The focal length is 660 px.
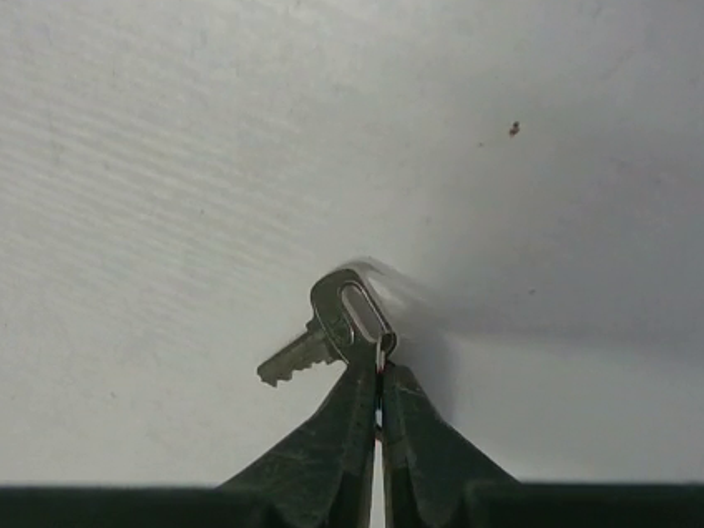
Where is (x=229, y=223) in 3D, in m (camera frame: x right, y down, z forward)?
(-0.028, -0.009, 0.156)

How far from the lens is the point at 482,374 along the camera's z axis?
17.1 cm

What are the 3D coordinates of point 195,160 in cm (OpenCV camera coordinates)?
(-3.4, -2.3, 14.7)

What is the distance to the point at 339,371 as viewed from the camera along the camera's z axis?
7.16 inches

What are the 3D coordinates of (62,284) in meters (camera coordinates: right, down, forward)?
(-0.079, 0.006, 0.182)

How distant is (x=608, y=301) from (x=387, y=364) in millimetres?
54

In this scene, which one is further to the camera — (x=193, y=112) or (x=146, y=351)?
(x=146, y=351)

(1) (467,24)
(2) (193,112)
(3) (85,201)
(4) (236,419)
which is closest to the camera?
(1) (467,24)

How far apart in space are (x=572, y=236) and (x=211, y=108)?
80 mm

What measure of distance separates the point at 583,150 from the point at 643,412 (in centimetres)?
8.2

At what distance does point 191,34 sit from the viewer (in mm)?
128

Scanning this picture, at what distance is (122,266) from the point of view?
17.3cm

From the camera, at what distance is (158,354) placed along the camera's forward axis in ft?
0.635

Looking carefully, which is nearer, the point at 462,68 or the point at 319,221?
the point at 462,68

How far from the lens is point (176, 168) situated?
149mm

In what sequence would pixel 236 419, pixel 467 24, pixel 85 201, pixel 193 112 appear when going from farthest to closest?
pixel 236 419 → pixel 85 201 → pixel 193 112 → pixel 467 24

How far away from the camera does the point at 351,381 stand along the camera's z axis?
123 millimetres

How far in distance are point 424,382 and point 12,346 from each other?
0.128 meters

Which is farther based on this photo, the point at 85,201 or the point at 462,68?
the point at 85,201

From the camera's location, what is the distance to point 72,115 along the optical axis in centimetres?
14.6

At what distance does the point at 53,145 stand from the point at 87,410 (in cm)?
10.5

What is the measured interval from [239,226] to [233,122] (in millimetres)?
27

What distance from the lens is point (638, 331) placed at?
0.495 ft
